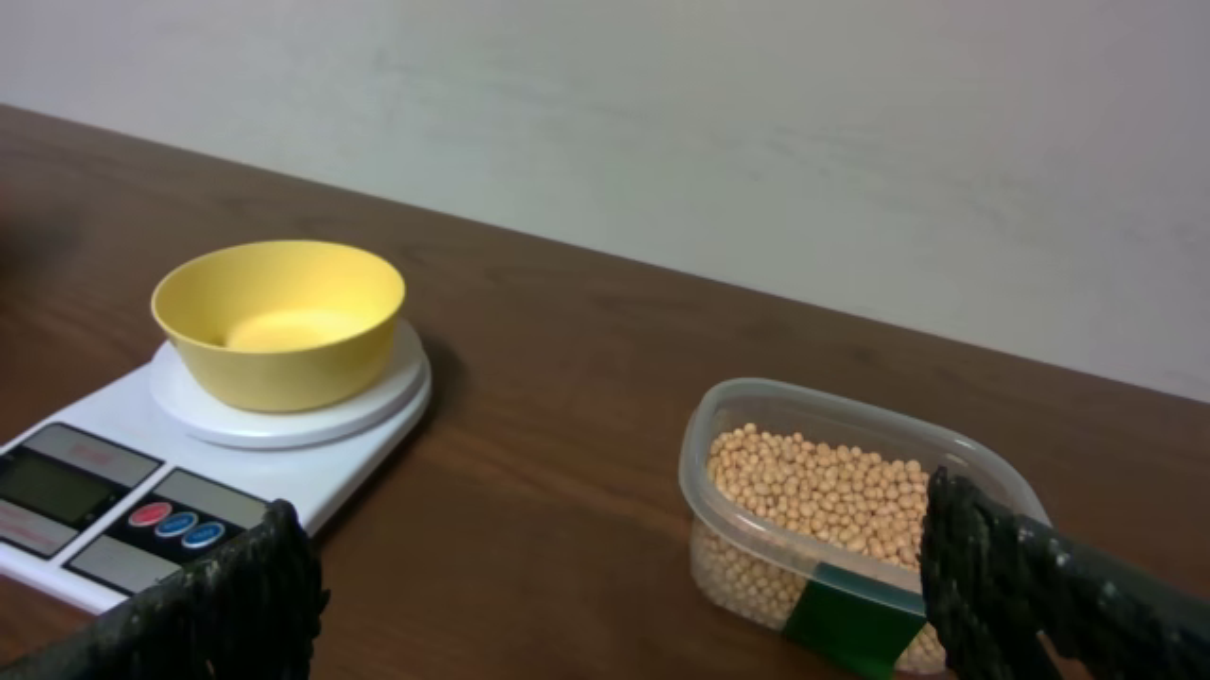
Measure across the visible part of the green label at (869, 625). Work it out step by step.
Real size: about 4.5 cm
Endpoints: (804, 593), (909, 645)
Size in the image = sqrt((909 - 804)^2 + (645 - 593)^2) = 117 px
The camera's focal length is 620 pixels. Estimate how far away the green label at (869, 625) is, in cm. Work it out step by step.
Distance = focal length * real size / size in the image = 620 * 4.5 / 117 = 23.8 cm
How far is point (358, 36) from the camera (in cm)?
60.8
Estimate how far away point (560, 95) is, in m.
0.585
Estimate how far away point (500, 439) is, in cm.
37.1
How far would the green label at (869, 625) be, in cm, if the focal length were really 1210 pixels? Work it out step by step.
Distance = focal length * real size / size in the image = 1210 * 4.5 / 117 = 46.5 cm
